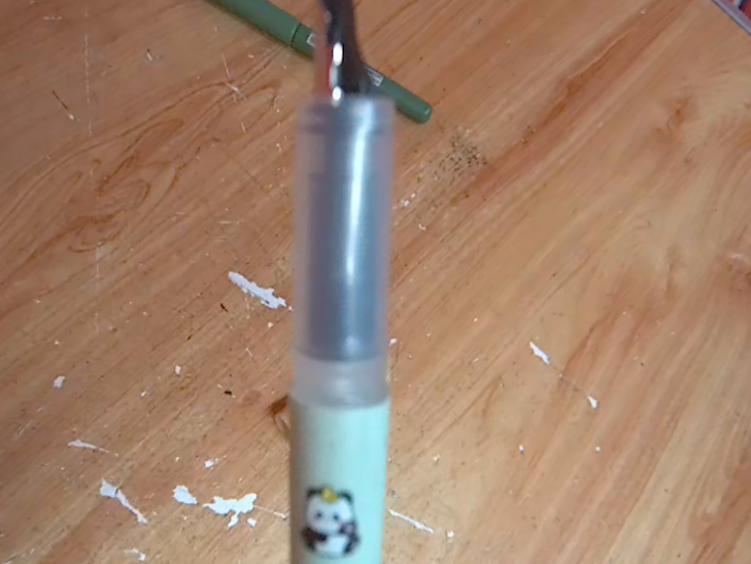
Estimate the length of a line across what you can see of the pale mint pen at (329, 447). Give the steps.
Physical size ≈ 1.0 cm
Opposite edges: (292, 447), (387, 448)
Size in pixels = √((387 − 292)² + (448 − 447)²) = 95 px
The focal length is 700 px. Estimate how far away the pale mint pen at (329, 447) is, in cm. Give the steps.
Depth = focal length × physical size ÷ size in pixels = 700 × 1.0 ÷ 95 = 7.4 cm
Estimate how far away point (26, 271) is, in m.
0.294
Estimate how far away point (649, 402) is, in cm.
34.4
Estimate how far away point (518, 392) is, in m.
0.329
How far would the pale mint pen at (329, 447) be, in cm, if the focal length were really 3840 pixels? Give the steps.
Depth = focal length × physical size ÷ size in pixels = 3840 × 1.0 ÷ 95 = 40.4 cm
